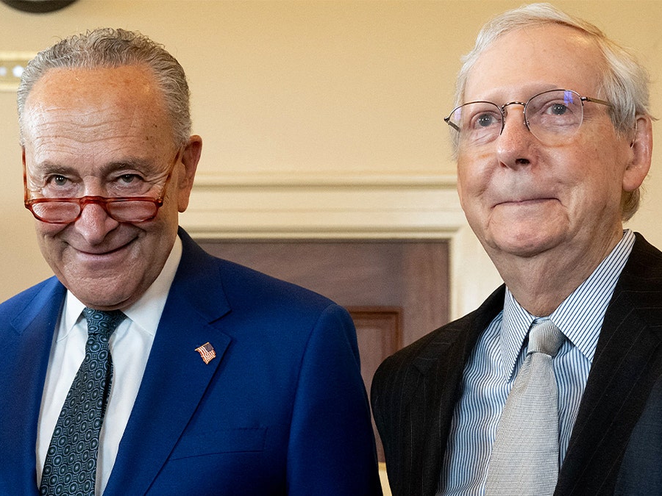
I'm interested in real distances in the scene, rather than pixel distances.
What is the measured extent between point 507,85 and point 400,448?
0.66 meters

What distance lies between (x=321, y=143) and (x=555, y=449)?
2076 millimetres

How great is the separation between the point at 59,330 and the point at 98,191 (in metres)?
0.31

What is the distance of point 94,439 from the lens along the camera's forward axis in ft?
4.97

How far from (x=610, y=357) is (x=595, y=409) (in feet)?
0.28

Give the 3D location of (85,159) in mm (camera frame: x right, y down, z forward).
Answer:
(-359, -130, 1486)

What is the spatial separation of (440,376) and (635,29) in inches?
82.6

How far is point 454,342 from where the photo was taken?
5.95ft

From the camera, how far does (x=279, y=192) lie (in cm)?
343

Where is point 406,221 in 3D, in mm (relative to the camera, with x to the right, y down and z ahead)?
(254, -89, 3423)

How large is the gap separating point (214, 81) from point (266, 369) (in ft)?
6.60

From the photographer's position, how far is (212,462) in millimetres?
1521

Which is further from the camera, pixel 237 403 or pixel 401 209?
pixel 401 209

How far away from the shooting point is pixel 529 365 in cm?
158

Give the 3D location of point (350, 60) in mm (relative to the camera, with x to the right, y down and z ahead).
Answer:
(66, -636, 3441)

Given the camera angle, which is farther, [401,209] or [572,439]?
[401,209]

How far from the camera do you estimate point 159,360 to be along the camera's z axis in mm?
1577

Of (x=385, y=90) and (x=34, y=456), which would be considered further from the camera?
(x=385, y=90)

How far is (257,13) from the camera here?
3.46 metres

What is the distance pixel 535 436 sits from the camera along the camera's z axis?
1492 millimetres

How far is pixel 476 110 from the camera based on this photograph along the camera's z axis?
5.29 ft
